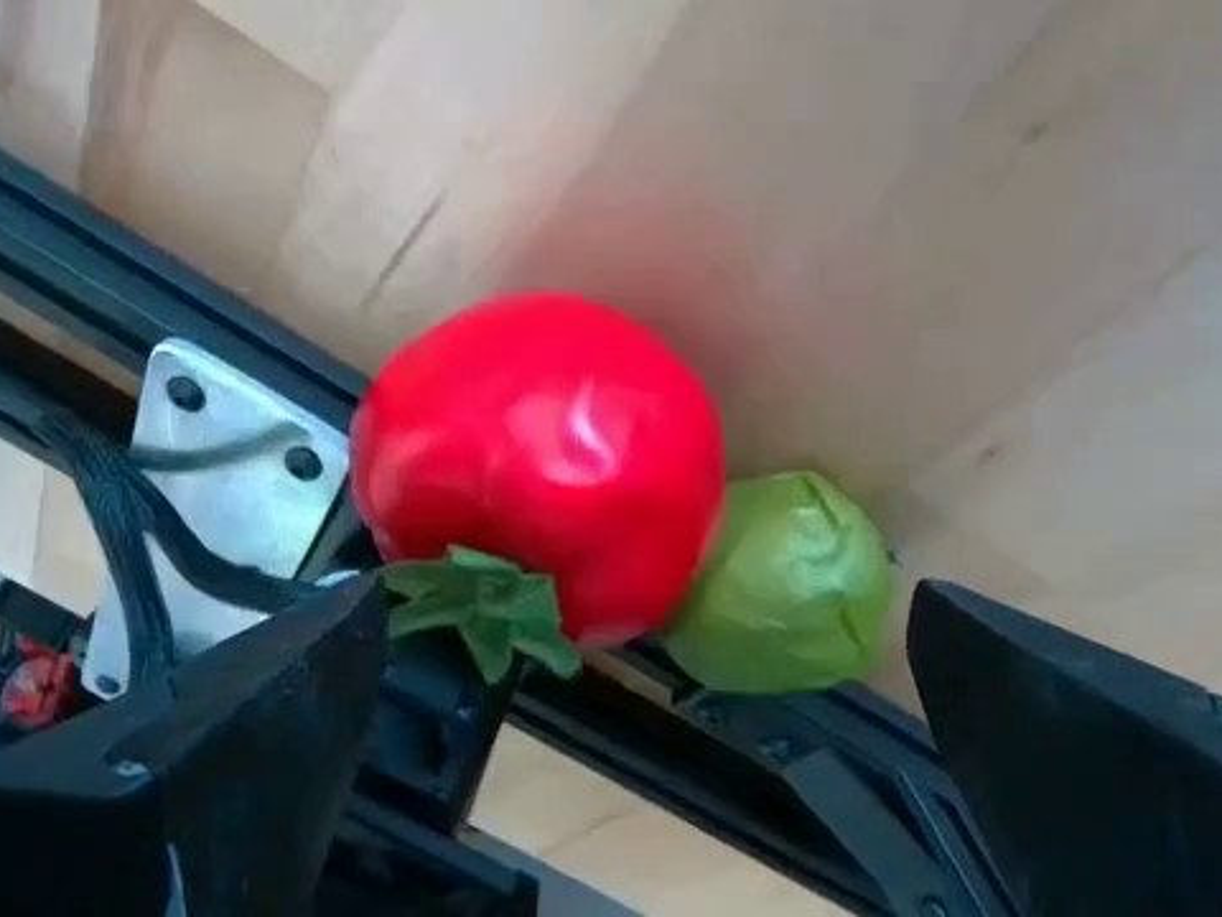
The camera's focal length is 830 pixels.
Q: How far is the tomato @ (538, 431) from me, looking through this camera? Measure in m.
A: It's 0.137 m away.
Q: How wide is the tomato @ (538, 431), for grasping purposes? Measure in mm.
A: 67 mm or so.
